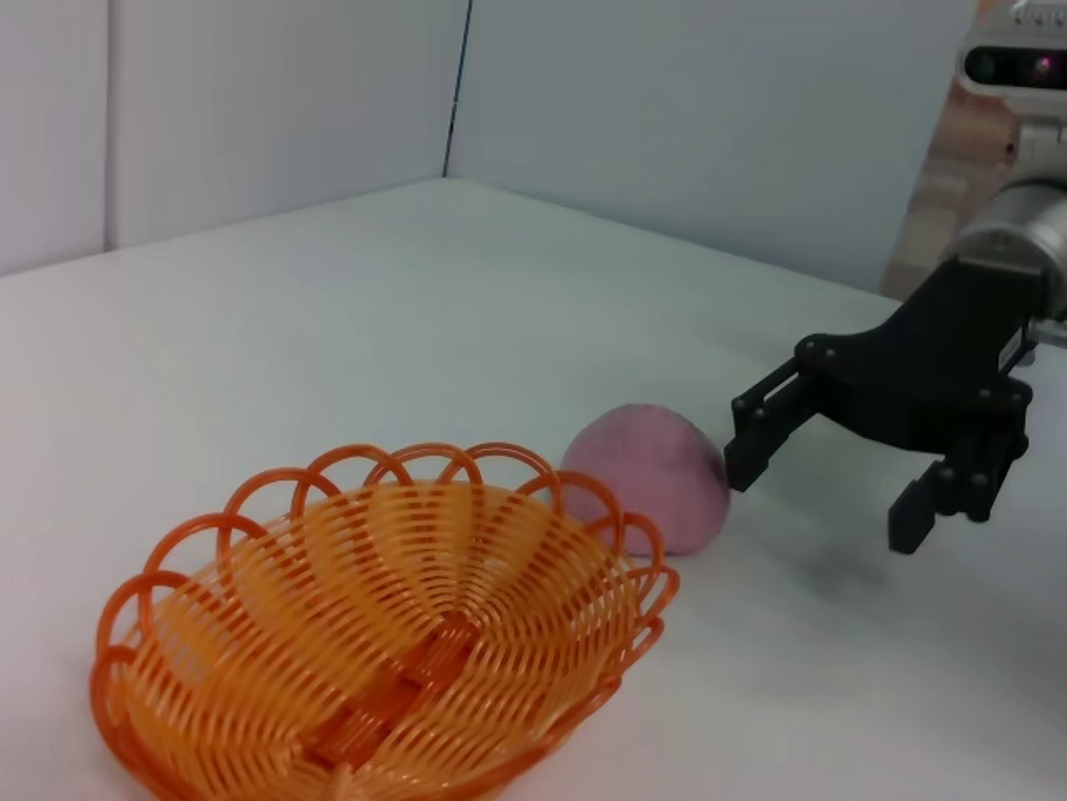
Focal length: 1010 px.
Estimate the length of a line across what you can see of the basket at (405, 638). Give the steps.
Real span ≈ 13.8 cm
Edges: (100, 622), (661, 622)
Apparent span = 661 - 100 = 561 px
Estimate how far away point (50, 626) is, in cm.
28.3
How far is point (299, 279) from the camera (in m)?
0.57
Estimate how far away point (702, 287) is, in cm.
70.0
